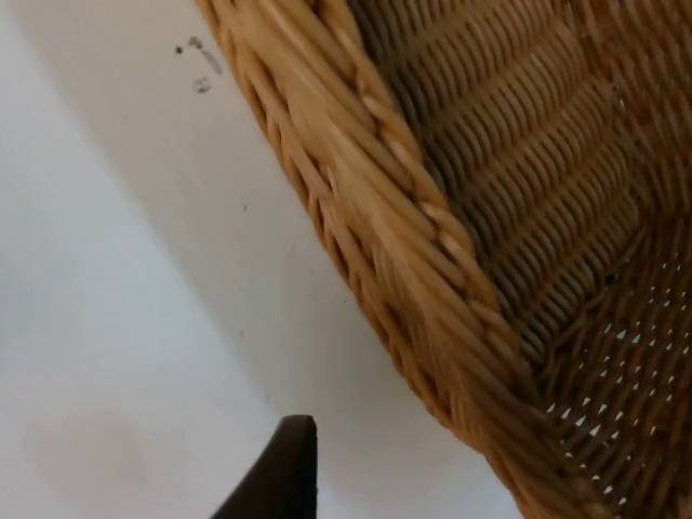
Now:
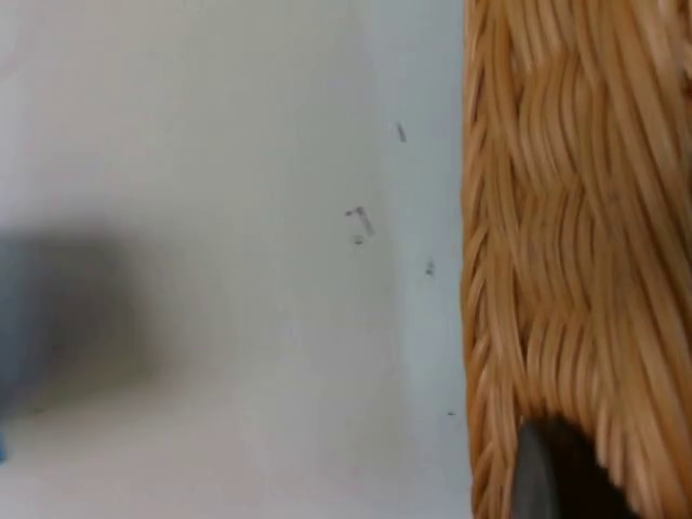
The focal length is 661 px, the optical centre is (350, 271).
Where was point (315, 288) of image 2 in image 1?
[164, 174]
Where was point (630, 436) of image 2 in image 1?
moved
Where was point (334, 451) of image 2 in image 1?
[256, 372]
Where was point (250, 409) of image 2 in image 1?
[117, 360]
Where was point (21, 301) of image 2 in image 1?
out of view
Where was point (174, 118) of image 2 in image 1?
out of view
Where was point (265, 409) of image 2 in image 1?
[140, 353]
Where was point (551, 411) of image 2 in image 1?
moved
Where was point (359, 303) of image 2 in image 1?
[237, 176]
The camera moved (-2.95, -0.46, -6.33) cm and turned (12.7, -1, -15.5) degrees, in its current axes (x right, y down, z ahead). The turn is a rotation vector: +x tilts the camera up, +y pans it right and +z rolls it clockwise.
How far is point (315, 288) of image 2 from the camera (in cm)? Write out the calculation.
In image 1: (164, 174)
Lens distortion: small
With the camera's turn undone = (164, 174) rotated by (-12.7, 1, 15.5) degrees = (192, 276)
Shift in x = 192 - 315 = -123 px
Pixels from centre = 192 - 350 = -158 px
Depth = (focal length * move right - pixels from centre * move ahead) / shift = (661 * (-2.95) - (-158) * (-6.33)) / (-123) = (-1949.95 - 1000.14) / (-123) = -2950.09 / (-123) = 24.0 cm
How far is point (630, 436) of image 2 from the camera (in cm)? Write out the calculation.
In image 1: it moved, so can't triangulate
Depth ~ 9.6 cm
